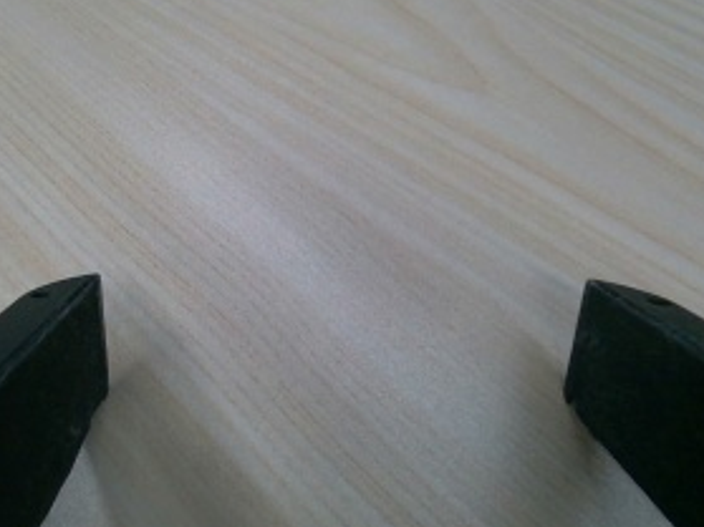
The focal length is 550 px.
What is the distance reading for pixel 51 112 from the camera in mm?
125

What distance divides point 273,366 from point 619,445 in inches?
2.19

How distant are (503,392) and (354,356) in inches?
1.09

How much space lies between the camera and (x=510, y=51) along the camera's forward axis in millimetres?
150

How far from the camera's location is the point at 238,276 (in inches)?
4.31

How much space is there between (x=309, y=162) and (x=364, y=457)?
0.065 meters

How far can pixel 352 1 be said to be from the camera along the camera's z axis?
0.505ft

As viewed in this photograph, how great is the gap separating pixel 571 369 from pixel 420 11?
0.342 ft

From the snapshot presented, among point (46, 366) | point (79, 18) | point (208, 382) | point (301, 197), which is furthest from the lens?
point (79, 18)

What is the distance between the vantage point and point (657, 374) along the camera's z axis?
0.074 meters

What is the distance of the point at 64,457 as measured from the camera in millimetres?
71

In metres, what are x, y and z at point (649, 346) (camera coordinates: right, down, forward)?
(0.037, 0.011, 0.075)

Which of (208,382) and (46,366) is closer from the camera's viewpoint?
(46,366)

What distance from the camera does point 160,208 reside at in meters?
0.115

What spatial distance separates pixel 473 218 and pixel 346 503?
6.4 cm

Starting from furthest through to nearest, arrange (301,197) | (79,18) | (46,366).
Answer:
(79,18) > (301,197) > (46,366)

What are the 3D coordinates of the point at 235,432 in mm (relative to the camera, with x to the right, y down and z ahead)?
(-21, 30, 95)

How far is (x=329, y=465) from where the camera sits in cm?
9.4

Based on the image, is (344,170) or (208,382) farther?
(344,170)

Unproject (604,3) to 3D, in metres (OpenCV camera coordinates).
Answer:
(0.070, -0.073, 0.163)

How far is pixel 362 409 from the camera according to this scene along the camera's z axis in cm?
10.0
